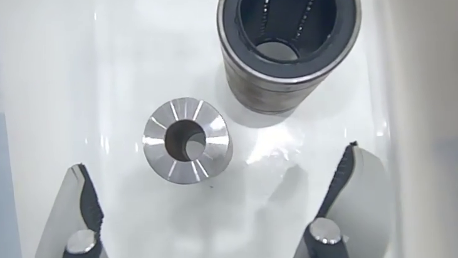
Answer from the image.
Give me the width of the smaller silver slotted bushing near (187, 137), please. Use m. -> 0.037 metres.
